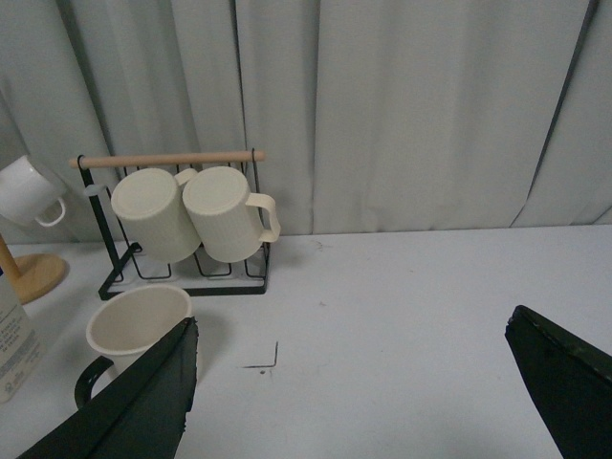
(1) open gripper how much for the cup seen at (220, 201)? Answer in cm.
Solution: 8.9 centimetres
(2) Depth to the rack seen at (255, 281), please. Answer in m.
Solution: 0.531 metres
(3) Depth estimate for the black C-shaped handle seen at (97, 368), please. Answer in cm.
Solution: 31.7 centimetres
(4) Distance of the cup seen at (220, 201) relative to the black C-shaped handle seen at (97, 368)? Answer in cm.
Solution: 19.5 centimetres
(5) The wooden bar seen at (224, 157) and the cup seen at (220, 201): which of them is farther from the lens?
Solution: the wooden bar
